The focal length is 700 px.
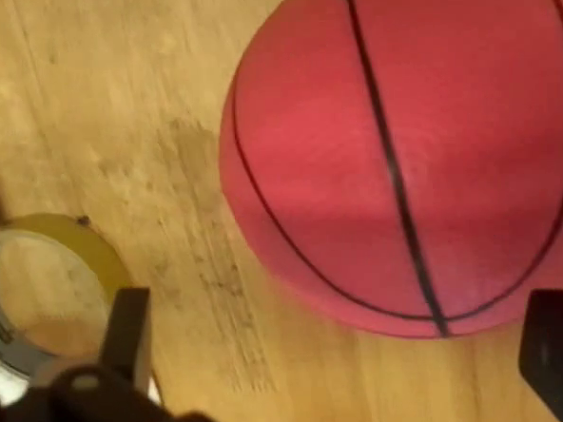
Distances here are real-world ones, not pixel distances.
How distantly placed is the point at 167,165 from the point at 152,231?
3.3 centimetres

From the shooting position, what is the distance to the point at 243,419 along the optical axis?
1.113ft

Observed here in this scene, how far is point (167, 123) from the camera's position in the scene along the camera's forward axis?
29.9 cm

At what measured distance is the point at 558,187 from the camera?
0.18 m

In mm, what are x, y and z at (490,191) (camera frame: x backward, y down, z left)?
(-179, -5, -51)

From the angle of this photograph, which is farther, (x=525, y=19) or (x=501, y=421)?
(x=501, y=421)

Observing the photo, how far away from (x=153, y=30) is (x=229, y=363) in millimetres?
157

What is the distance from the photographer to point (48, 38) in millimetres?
298

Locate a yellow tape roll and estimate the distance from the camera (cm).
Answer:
(43, 289), 34.1 cm

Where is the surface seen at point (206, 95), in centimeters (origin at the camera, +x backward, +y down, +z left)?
(-29.1, -4.8, 3.2)

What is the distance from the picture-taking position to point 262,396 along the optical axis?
33.3cm

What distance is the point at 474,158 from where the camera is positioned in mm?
176

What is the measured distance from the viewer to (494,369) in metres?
0.30

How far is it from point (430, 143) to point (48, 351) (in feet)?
0.83

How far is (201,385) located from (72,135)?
13.5 cm

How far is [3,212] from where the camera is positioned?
33.1 centimetres

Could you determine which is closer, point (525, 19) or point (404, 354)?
point (525, 19)

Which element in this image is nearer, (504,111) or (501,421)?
(504,111)
